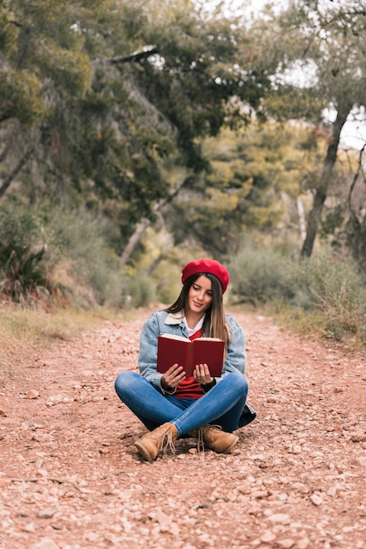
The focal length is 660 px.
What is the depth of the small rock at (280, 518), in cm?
301.4
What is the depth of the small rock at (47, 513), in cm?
307.6
